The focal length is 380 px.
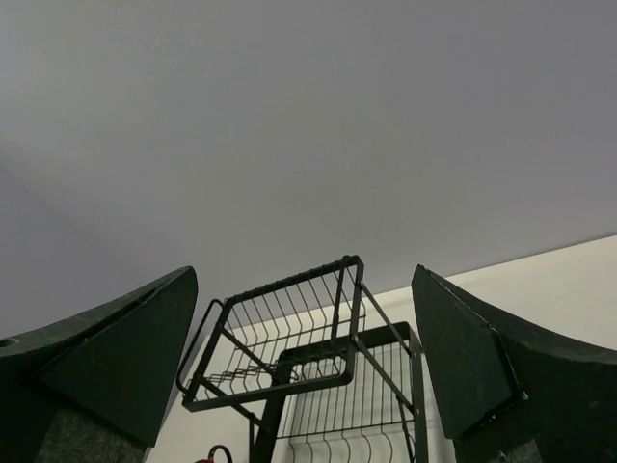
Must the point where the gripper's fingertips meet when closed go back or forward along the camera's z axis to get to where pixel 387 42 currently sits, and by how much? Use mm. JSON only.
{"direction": "forward", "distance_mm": 377}

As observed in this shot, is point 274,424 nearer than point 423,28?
No

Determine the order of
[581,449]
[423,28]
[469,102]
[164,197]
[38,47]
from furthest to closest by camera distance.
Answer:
[164,197]
[38,47]
[469,102]
[423,28]
[581,449]

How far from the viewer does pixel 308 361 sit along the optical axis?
0.749 meters

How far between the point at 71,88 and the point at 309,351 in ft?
2.165

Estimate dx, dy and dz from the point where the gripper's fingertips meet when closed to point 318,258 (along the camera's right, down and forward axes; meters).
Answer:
(0.010, 0.045, 0.664)

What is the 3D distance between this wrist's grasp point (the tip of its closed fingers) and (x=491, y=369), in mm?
81

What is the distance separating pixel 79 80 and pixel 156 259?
1.401 feet

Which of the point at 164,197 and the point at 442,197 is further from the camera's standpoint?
the point at 164,197

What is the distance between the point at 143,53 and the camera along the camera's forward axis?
60.2cm

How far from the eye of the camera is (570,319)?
1.889 ft

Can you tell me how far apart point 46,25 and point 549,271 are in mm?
935

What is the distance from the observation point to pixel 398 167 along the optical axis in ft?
2.108

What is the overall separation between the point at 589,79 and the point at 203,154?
0.612 meters

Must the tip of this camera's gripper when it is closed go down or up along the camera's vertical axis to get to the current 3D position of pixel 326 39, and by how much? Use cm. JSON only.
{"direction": "up", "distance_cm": 29.0}

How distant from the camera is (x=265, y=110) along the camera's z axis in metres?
0.623

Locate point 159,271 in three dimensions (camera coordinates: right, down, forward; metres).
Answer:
(-0.393, 0.106, 0.947)

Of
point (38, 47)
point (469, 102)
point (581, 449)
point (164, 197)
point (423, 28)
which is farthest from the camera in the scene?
point (164, 197)

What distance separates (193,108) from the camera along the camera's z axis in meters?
0.645

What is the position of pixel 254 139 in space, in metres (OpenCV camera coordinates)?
(-0.109, -0.157, 0.661)

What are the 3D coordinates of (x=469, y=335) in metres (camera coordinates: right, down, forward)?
(0.038, 0.026, 0.093)

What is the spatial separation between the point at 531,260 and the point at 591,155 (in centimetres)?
21.2

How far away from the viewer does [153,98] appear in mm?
648

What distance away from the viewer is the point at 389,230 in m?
0.730

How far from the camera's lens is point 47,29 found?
60.7 cm
